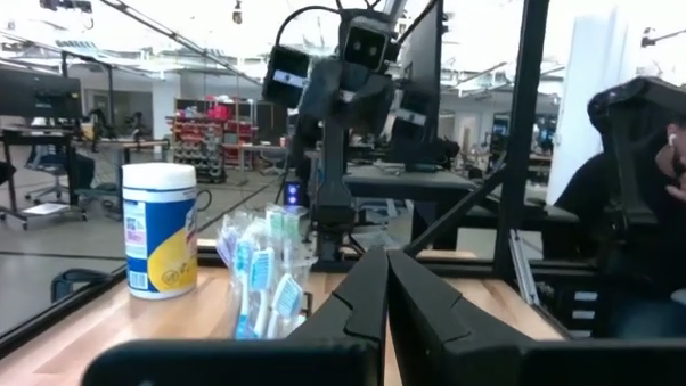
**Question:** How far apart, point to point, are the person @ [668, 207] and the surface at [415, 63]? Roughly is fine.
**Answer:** 824 millimetres.

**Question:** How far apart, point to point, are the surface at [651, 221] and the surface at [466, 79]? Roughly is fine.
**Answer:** 4190 millimetres.

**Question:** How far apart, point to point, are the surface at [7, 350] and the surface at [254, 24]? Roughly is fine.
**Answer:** 5000 millimetres.

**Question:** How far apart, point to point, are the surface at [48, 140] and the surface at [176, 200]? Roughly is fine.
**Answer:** 3917 millimetres.

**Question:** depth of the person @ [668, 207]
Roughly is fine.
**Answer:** 712 millimetres.

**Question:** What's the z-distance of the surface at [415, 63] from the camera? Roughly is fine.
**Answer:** 1254 millimetres.

